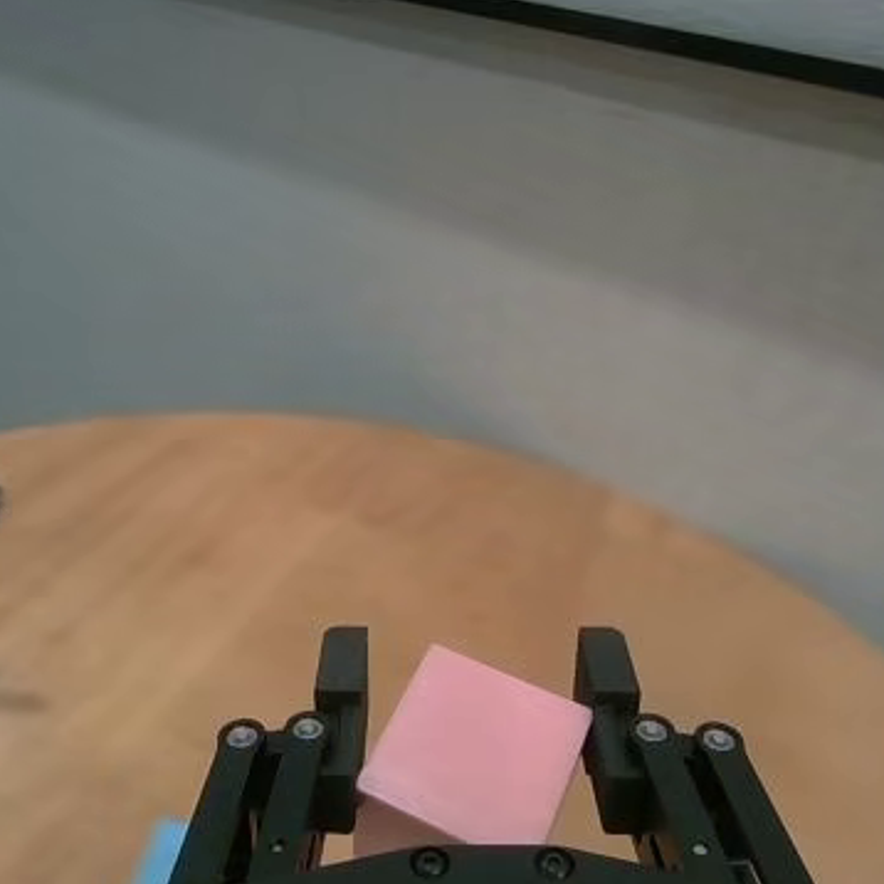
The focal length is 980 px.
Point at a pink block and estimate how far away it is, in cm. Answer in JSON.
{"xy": [470, 764], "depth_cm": 14.2}
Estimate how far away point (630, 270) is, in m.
0.514
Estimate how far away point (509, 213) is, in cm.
54.8
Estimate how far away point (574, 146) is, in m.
0.512
